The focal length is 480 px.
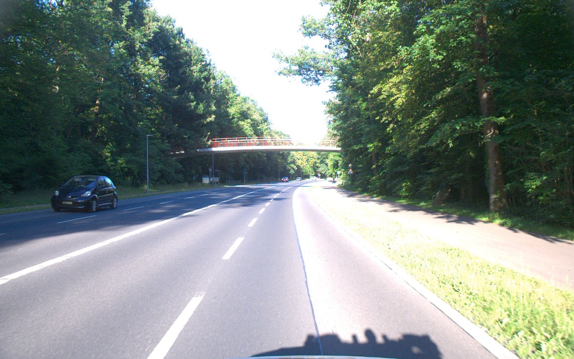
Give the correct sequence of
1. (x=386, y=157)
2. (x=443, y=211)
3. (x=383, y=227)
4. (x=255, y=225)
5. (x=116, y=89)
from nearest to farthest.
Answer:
1. (x=383, y=227)
2. (x=255, y=225)
3. (x=443, y=211)
4. (x=386, y=157)
5. (x=116, y=89)

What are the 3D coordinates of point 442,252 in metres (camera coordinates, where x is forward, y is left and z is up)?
(9.34, -2.92, -1.41)

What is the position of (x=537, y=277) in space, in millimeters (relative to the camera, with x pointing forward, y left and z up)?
(7116, -3623, -1411)

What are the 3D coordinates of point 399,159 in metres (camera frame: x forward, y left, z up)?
(33.29, -7.42, 1.15)

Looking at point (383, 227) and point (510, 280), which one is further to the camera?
point (383, 227)

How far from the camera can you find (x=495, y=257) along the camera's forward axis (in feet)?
29.6

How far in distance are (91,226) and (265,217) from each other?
6.50m

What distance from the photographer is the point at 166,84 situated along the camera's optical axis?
61.2 meters

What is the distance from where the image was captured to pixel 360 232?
1369cm

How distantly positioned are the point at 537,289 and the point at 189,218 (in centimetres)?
1270

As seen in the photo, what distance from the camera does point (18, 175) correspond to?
32.6 metres

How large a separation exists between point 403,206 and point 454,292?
60.9 ft

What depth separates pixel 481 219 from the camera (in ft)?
55.1

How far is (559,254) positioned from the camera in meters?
9.51

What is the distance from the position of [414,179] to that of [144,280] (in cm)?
2809

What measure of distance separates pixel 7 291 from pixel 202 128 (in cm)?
6478

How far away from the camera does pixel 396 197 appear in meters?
32.8

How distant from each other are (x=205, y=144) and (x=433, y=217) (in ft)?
173

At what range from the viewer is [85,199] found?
20.1 m

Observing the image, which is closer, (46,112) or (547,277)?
(547,277)

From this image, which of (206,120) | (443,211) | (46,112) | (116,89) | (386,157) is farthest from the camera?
(206,120)

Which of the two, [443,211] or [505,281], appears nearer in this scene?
[505,281]

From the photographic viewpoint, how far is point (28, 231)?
1233cm
